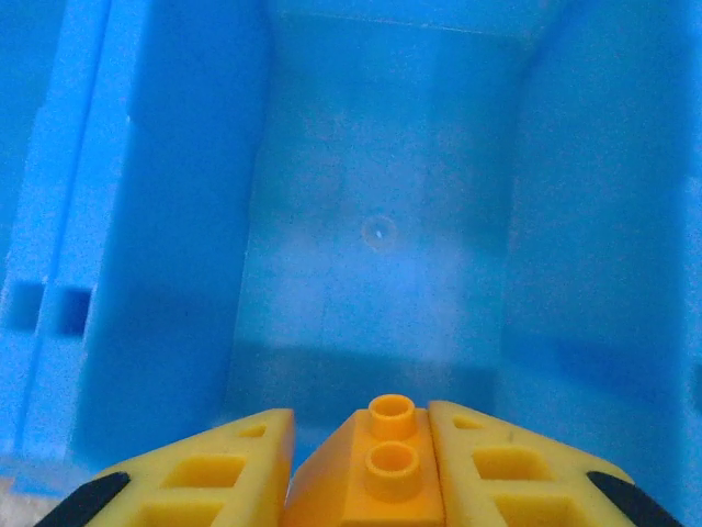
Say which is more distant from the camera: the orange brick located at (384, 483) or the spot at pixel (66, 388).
the spot at pixel (66, 388)

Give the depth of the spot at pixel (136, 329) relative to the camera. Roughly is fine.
113 millimeters

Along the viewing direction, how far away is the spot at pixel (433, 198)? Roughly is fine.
208 millimeters

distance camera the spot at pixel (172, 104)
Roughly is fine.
120 millimeters

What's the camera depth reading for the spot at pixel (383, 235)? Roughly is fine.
206 millimeters

